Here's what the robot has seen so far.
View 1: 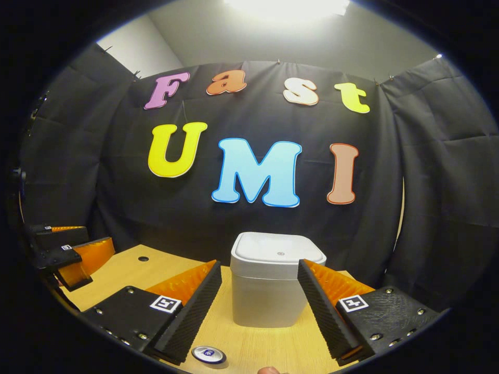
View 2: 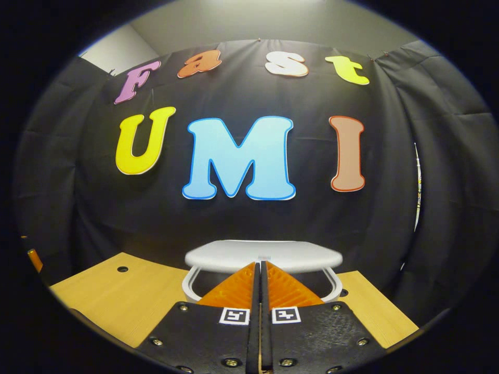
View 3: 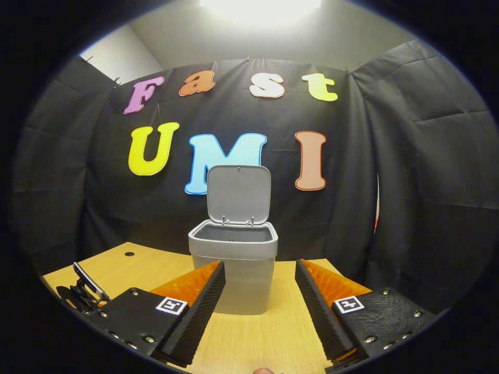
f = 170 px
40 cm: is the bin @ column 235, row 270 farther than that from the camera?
no

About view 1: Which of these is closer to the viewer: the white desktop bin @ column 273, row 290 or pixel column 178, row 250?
the white desktop bin @ column 273, row 290

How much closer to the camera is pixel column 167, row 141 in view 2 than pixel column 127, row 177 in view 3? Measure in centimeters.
18.5 cm

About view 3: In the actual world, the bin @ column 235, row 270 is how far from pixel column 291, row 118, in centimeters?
about 72.4 cm

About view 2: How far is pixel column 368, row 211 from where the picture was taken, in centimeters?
about 50.8 cm

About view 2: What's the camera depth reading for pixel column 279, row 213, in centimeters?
about 50.3 cm

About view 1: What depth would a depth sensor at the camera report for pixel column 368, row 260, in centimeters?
about 59.9 cm

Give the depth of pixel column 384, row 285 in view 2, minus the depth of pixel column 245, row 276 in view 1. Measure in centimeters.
16.2 cm

